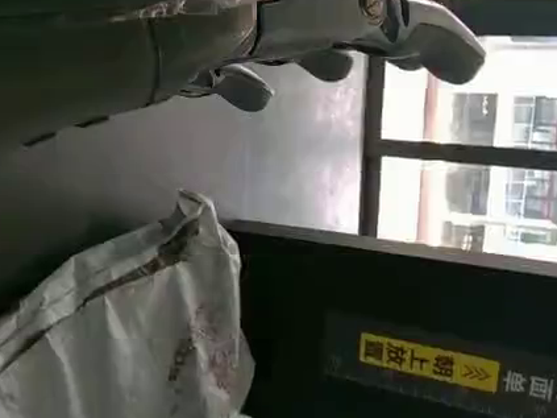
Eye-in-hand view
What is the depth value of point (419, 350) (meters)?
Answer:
It's about 0.372 meters away.
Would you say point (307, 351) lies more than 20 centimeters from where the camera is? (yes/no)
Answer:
yes
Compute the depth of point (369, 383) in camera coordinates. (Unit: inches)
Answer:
15.4 inches, roughly.
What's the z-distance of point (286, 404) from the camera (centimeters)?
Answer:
Maybe 42.7 centimeters.
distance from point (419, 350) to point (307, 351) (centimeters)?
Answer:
Best guess: 8.5 centimeters.
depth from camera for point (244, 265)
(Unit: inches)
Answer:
Point (244, 265) sits about 17.0 inches away.
